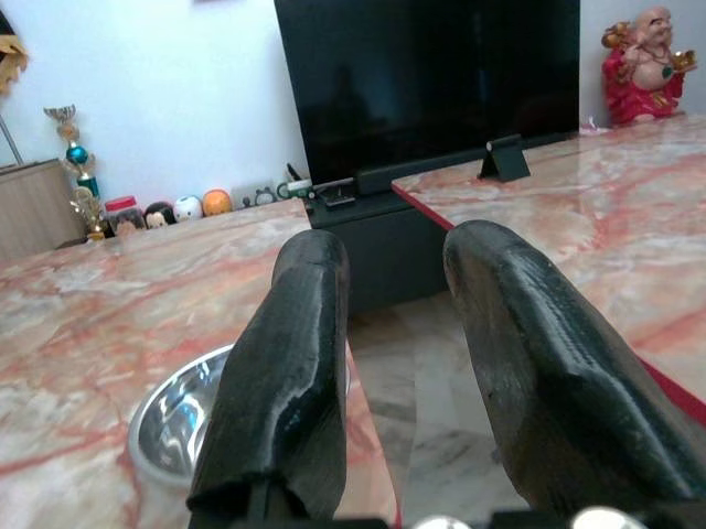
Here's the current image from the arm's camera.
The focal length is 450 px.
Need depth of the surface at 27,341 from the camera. It's about 22.4 in away.
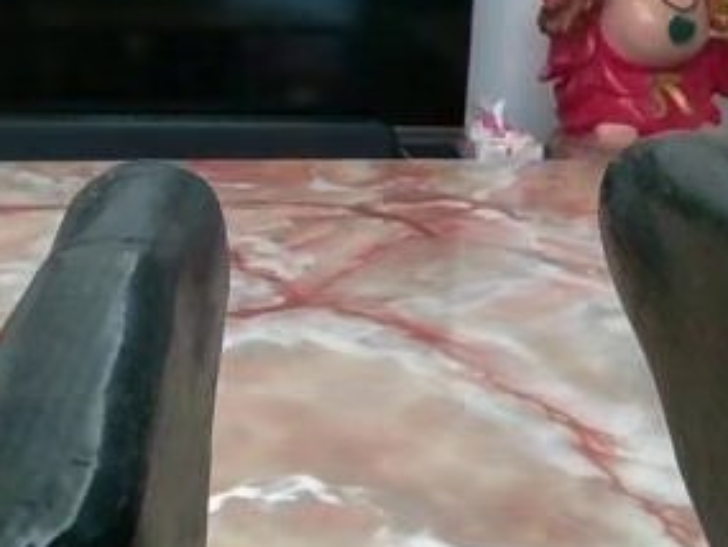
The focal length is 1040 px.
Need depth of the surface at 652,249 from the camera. It's about 3.7 in away.
